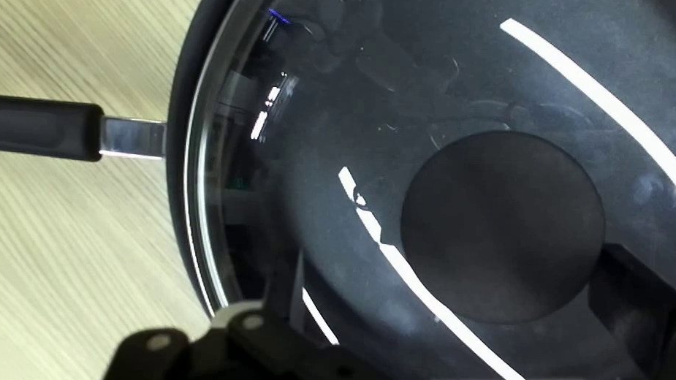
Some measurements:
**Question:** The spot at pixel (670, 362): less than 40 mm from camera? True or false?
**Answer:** False

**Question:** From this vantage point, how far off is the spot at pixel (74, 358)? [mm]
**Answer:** Approx. 349 mm

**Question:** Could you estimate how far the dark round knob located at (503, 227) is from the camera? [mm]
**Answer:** Approx. 160 mm

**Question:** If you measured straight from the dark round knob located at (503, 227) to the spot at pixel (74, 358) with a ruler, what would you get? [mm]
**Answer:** Approx. 308 mm

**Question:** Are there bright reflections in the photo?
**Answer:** Yes, there are bright white streaks of reflected light.

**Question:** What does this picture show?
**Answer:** A dark pan with a black handle and a clear lid sits on a pale surface, with parts of a black gripper at the edge of the view.

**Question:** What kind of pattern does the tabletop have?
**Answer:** It has a fine, streaky pattern like wood grain.

